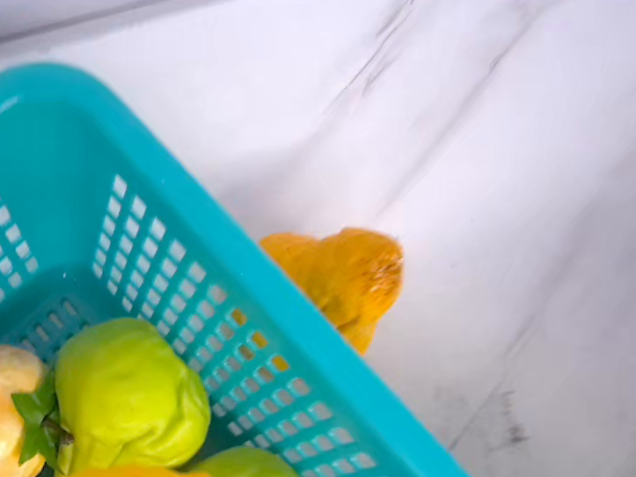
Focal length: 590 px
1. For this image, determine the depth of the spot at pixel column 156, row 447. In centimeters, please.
The spot at pixel column 156, row 447 lies at roughly 21.5cm from the camera.
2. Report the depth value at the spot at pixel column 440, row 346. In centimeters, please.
The z-distance from the camera to the spot at pixel column 440, row 346 is 33.0cm.
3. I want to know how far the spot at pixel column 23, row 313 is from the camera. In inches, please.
Seen from the camera, the spot at pixel column 23, row 313 lies at a depth of 10.4in.
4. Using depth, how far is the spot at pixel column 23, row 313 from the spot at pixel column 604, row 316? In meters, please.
Measured point to point, the spot at pixel column 23, row 313 and the spot at pixel column 604, row 316 are 0.300m apart.
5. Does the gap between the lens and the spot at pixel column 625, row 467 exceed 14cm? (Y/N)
Y.
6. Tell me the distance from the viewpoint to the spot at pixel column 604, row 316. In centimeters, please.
The spot at pixel column 604, row 316 is at a depth of 36.3cm.
